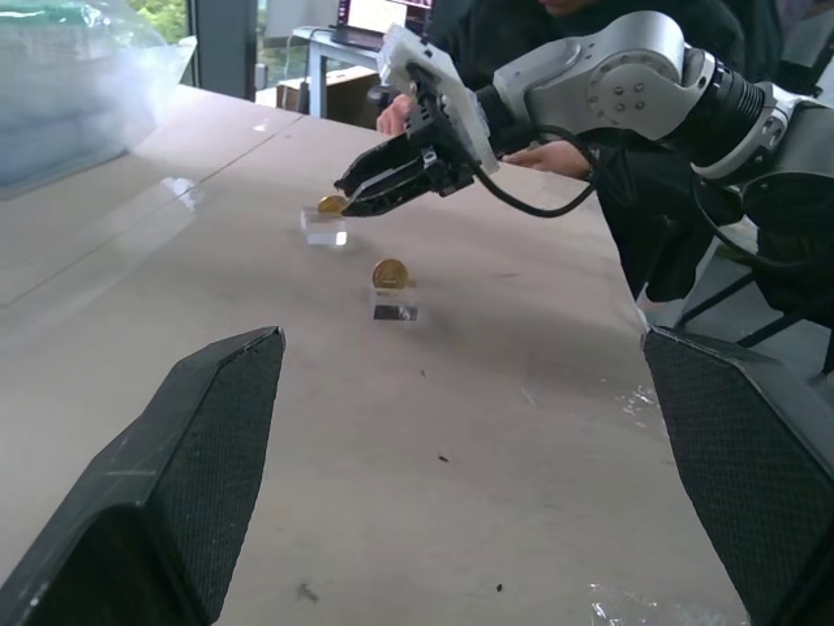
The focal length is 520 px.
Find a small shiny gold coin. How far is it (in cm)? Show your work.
Location: (388, 273)
Endpoints: (373, 273), (407, 273)
Size in the image = 407 - 373 = 34 px
Physical size ≈ 2.2 cm
Distance from the camera = focal length · physical size / size in the image = 520 · 2.2 / 34 = 33.6 cm
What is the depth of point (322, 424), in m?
0.241
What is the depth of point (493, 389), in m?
0.287
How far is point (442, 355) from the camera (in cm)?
30.3
